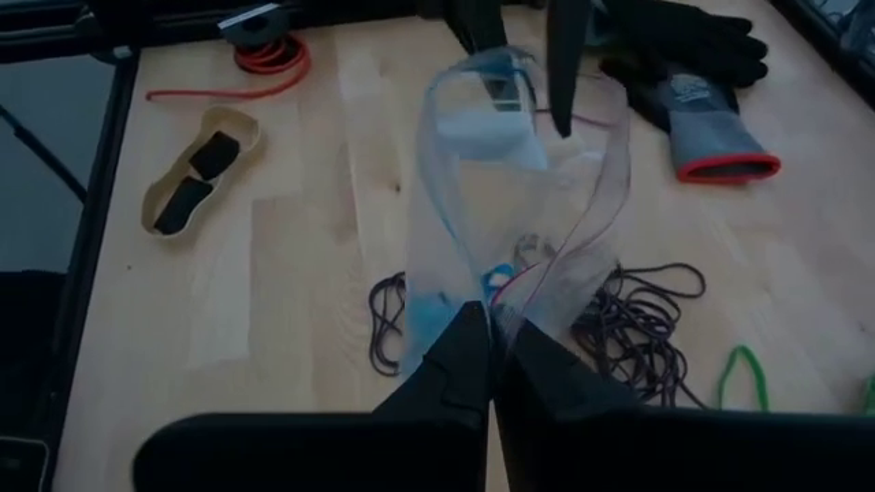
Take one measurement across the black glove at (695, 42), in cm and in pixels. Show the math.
Physical size ≈ 15.2 cm
Opposite edges: (620, 34), (766, 51)
Size in pixels = √((766 − 620)² + (51 − 34)²) = 147 px
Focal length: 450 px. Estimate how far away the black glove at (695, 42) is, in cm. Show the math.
Distance from the camera = focal length × physical size ÷ size in pixels = 450 × 15.2 ÷ 147 = 46.5 cm
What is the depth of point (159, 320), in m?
0.321
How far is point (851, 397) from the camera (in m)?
0.299
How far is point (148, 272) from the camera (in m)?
0.340
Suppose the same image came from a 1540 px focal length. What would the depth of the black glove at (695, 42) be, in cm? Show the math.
Distance from the camera = focal length × physical size ÷ size in pixels = 1540 × 15.2 ÷ 147 = 159.2 cm
